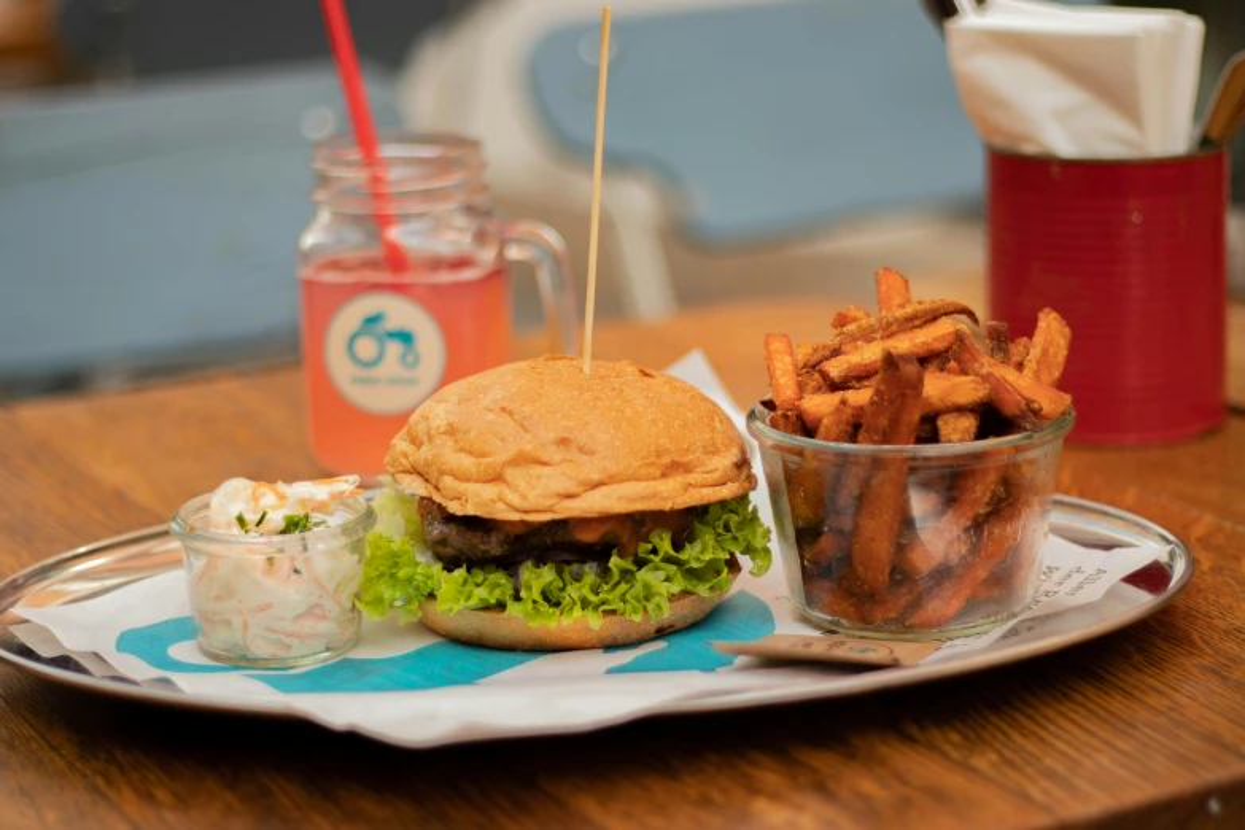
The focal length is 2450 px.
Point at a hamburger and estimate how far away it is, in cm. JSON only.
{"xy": [563, 509], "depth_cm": 75.3}
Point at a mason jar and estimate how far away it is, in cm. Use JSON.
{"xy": [407, 287], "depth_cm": 96.1}
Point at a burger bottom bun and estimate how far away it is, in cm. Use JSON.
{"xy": [573, 630], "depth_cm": 75.7}
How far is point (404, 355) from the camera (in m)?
0.959
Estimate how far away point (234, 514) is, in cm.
76.2
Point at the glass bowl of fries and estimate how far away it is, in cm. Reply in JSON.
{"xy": [913, 463], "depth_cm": 72.9}
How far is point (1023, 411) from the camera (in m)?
0.742
